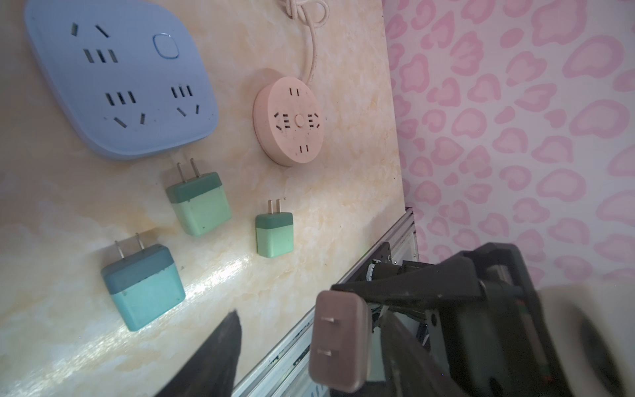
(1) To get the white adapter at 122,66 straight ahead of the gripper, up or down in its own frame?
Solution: Up.
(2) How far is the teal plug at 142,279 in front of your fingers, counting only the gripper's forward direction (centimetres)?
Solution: 6.0 cm.
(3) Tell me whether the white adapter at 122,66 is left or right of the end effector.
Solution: Left.
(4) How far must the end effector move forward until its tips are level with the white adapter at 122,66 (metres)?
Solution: 0.115 m.
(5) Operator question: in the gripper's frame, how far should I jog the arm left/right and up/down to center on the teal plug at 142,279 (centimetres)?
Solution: Left by 12.0 cm / down by 3.4 cm.
